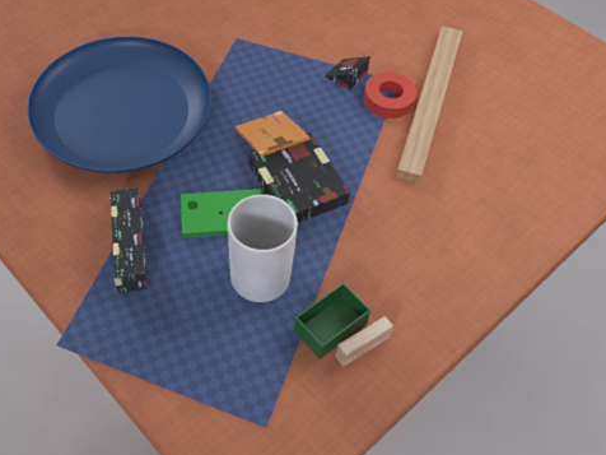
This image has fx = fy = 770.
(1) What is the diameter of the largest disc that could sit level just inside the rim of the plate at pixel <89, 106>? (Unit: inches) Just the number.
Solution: 9
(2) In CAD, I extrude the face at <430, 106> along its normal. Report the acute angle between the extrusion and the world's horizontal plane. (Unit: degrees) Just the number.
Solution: 90
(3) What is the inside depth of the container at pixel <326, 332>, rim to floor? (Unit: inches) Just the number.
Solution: 1
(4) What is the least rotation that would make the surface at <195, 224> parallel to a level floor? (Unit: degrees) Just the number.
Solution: 1
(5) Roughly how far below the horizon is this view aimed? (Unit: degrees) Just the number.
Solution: 56
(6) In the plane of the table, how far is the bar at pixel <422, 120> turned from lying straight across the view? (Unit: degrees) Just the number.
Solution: 73
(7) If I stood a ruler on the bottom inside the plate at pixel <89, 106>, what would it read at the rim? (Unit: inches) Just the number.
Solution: 1
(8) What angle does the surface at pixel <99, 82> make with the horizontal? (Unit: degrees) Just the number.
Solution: 0
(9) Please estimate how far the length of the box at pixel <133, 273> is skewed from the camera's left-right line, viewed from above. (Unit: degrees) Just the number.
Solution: 80
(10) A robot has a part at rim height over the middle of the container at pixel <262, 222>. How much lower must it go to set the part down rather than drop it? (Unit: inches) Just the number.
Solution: 4
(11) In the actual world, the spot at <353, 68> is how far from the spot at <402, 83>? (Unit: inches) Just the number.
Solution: 3
